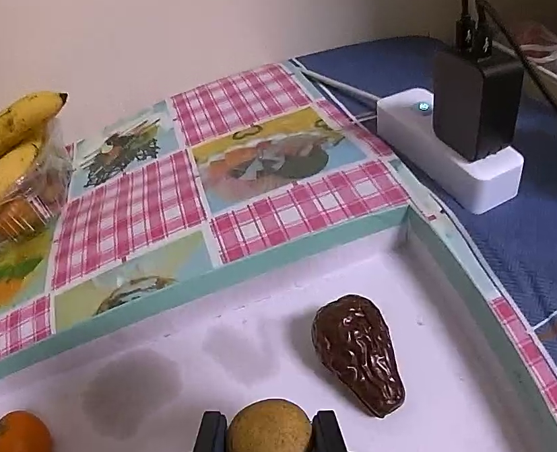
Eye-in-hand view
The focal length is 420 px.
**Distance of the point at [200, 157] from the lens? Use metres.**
Approx. 0.350 m.

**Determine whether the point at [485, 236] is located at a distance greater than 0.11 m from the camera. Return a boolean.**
True

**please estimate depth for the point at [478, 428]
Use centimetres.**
Approx. 15.1 cm.

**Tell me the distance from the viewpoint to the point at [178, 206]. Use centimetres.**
Approx. 29.1 cm.

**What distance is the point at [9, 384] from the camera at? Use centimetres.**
Approx. 20.6 cm.

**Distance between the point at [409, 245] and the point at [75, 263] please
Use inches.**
Approx. 9.0 in.

